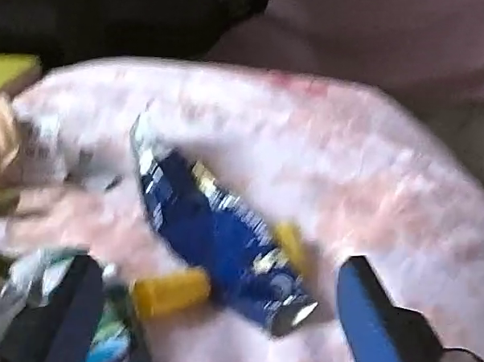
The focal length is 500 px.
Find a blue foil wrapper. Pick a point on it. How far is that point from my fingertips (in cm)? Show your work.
Where the fingertips would meet: pixel (216, 272), depth ≈ 12.9 cm
Blue foil wrapper: pixel (203, 221), depth ≈ 23.7 cm
Ahead = object depth - fingertip depth = 23.7 - 12.9 = 10.8 cm
Right of the fingertips ≈ -0.6 cm
Down from the fingertips ≈ 0.5 cm
Total distance = sqrt(ahead^2 + right^2 + down^2) = sqrt(10.8^2 + (-0.6)^2 + 0.5^2) = 10.8 cm
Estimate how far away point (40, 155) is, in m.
0.26
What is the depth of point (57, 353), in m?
0.08
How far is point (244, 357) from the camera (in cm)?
17.2
